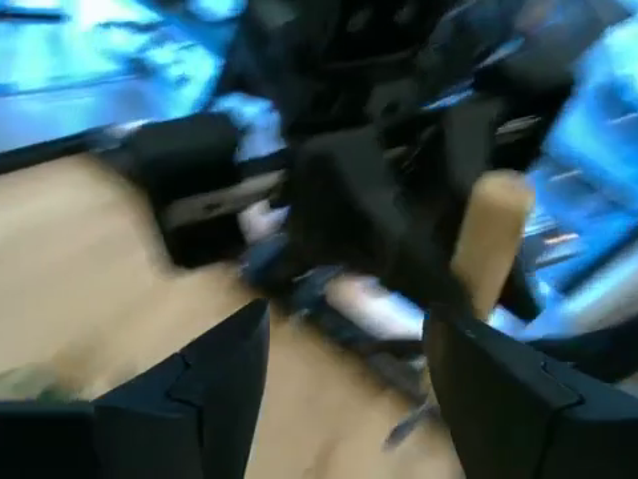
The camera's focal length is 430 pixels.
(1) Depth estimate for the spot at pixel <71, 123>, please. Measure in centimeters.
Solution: Estimated at 217 cm.
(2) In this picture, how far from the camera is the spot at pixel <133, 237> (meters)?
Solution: Roughly 0.58 m from the viewpoint.
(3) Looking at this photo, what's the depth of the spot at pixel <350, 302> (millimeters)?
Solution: It's roughly 704 mm from the lens.
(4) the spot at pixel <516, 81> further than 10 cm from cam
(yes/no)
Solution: Yes.
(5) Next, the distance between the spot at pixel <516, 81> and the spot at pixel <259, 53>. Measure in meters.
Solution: 0.12 m or so.
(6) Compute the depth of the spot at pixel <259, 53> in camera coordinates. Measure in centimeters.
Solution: Close to 21 cm.
